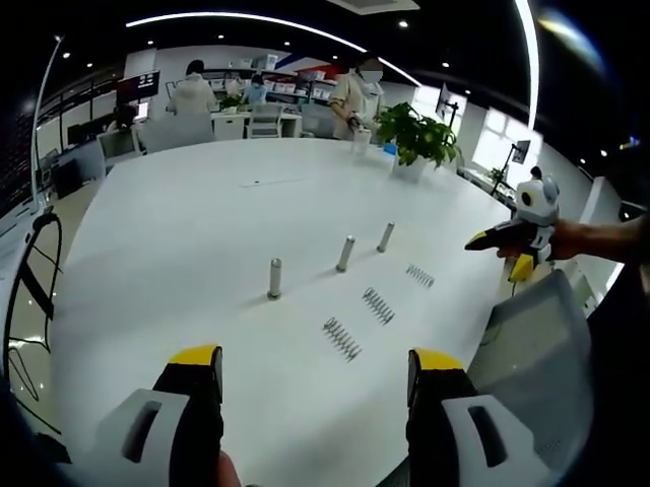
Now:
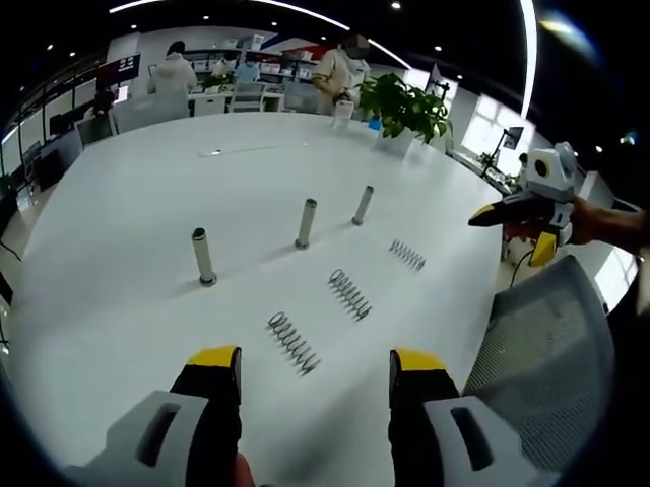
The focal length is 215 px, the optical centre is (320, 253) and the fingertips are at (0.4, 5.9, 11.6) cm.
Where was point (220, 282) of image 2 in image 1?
[283, 297]
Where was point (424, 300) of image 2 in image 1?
[432, 310]
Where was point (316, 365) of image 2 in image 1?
[357, 354]
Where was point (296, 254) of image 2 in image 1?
[336, 276]
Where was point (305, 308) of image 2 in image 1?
[347, 315]
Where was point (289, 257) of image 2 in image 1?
[332, 278]
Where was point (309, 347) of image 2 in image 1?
[353, 340]
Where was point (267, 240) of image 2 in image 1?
[311, 265]
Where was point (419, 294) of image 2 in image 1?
[429, 307]
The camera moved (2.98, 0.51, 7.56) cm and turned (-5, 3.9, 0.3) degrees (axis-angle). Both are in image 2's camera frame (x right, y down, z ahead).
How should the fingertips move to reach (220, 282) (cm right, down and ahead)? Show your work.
Match in image 1: (283, 297)
Lens distortion: too large to triangulate
Estimated depth ≈ 18.5 cm
Right of the camera ≈ -9.3 cm
Down from the camera ≈ 2.8 cm
From the fingertips = (right, down, depth) − fingertips = (-9.3, 2.8, 18.5) − (0.4, 5.9, 11.6) = (-9.7, -3.1, 6.9) cm
Would the fingertips close on that exact spot? no
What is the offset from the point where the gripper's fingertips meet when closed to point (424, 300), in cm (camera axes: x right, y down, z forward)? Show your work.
Match in image 1: (432, 310)
Lens distortion: too large to triangulate
Estimated depth ≈ 22.7 cm
Right of the camera ≈ 12.2 cm
Down from the camera ≈ 5.6 cm
From the fingertips = (right, down, depth) − fingertips = (12.2, 5.6, 22.7) − (0.4, 5.9, 11.6) = (11.8, -0.3, 11.1) cm
Would the fingertips close on that exact spot? no
